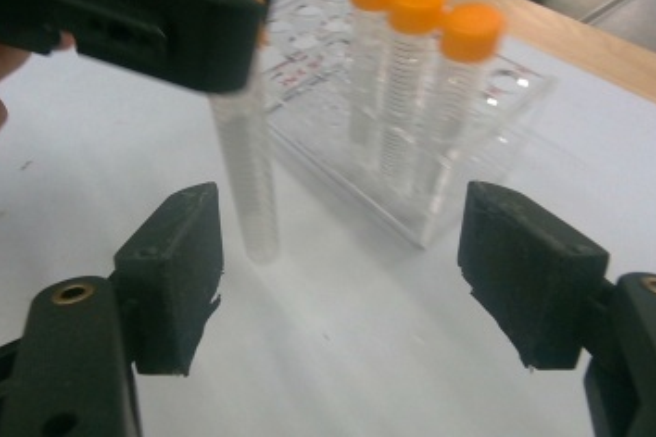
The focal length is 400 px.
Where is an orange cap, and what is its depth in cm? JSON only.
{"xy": [473, 28], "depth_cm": 13.3}
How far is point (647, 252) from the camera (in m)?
0.22
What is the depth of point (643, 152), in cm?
25.8
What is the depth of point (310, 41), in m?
0.22
